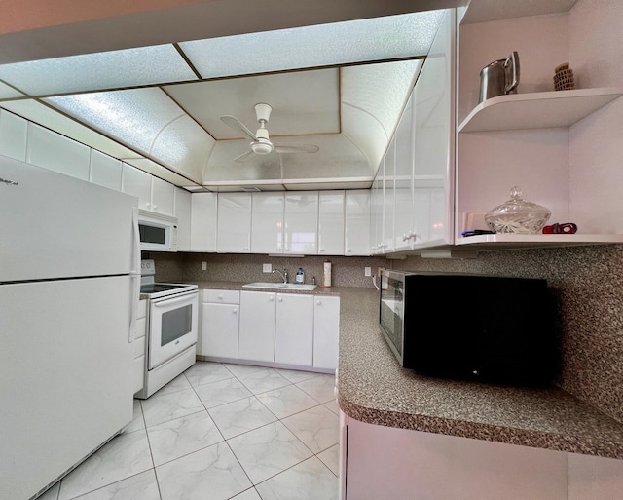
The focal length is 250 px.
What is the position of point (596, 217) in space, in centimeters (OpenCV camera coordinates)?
(70, -8, 62)

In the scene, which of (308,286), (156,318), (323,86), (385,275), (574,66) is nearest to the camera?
(574,66)

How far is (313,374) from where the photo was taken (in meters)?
2.65

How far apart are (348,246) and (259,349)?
152 centimetres

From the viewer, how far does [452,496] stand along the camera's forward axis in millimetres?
732

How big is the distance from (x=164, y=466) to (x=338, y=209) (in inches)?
101

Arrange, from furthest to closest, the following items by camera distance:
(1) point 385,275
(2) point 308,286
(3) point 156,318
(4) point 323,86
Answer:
(2) point 308,286
(3) point 156,318
(4) point 323,86
(1) point 385,275

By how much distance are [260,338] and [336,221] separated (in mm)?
1564

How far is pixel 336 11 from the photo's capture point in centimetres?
82

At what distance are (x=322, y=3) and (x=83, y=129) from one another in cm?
190

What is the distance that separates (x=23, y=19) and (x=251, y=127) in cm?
153

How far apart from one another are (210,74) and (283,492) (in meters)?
2.23

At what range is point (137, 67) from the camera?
4.34 ft

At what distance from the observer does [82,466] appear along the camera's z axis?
57.1 inches

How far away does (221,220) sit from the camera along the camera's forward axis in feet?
10.4

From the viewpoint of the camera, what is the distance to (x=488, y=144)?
2.52 feet

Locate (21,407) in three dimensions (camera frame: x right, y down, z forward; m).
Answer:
(-1.30, 0.71, 1.13)

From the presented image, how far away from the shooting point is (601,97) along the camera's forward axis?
0.59 m

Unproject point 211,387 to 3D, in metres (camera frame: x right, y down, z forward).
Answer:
(-0.93, 1.27, 2.34)

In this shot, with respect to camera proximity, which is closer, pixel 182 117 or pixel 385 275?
pixel 385 275

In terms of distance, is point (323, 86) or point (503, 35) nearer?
point (503, 35)

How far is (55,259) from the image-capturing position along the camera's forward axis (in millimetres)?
1256

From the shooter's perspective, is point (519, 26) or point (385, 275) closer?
point (519, 26)
